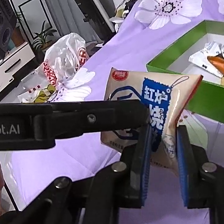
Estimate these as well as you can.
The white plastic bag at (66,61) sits 84.9 cm from the camera.
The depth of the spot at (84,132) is 10.4 cm.
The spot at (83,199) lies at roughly 7.5 cm from the camera.
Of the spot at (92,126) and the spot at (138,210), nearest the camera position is the spot at (92,126).
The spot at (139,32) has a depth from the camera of 55.8 cm.
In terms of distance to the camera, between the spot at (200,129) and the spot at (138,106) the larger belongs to the spot at (200,129).
